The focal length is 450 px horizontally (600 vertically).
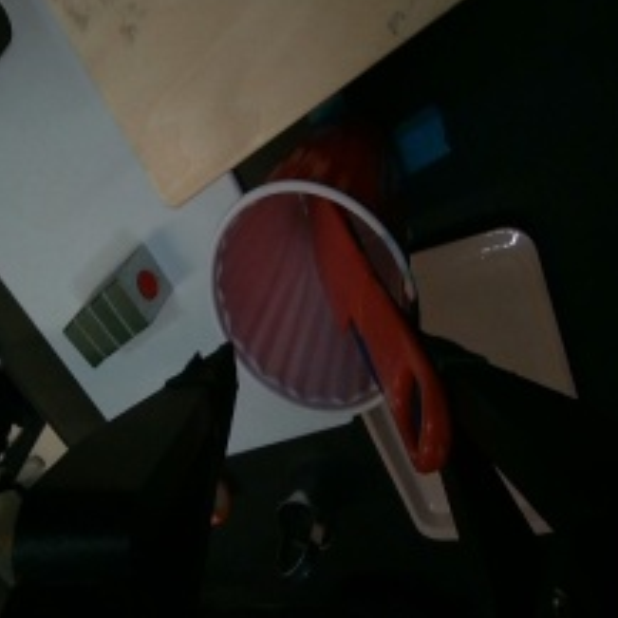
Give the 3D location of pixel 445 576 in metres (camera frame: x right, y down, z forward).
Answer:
(0.134, 0.197, 0.438)

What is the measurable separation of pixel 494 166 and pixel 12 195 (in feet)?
1.185

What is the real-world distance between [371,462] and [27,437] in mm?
956

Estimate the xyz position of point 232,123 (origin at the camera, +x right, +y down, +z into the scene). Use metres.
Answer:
(-0.029, -0.052, 0.167)

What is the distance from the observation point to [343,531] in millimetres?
451

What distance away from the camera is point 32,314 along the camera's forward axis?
0.421 meters

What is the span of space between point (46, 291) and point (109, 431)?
0.368 meters

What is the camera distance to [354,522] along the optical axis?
439 mm

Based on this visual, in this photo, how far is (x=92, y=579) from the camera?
6.9 centimetres

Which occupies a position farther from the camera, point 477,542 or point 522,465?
point 477,542

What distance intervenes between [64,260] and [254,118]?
0.285m

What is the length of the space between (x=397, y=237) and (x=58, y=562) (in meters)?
0.148

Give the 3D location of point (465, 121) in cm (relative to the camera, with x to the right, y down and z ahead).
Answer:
(8.6, -7.7, 24.6)

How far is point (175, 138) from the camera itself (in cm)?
17.6

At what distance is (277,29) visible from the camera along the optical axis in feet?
0.484

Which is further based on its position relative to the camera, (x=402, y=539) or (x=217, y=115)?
(x=402, y=539)

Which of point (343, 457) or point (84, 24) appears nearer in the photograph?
point (84, 24)

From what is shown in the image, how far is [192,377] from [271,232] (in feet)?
0.487

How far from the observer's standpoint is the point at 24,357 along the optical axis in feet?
1.512

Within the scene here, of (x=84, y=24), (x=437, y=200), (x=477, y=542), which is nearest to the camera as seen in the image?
(x=477, y=542)

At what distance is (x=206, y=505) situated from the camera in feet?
0.371

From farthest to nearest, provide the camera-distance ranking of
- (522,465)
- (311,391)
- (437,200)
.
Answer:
(437,200) → (311,391) → (522,465)

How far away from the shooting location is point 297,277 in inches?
10.56
